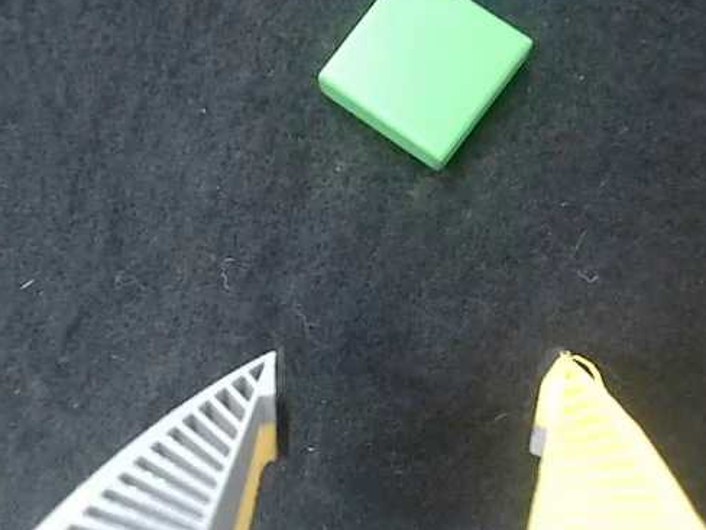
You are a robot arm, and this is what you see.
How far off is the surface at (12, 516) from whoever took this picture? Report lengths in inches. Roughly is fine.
6 inches.
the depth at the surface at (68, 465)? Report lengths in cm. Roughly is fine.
15 centimeters.
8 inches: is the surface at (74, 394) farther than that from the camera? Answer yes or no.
No.
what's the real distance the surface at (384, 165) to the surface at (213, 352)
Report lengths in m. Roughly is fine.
0.06 meters.
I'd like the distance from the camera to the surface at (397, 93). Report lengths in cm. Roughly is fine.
15 centimeters.
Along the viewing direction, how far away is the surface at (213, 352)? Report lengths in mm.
152 millimeters.
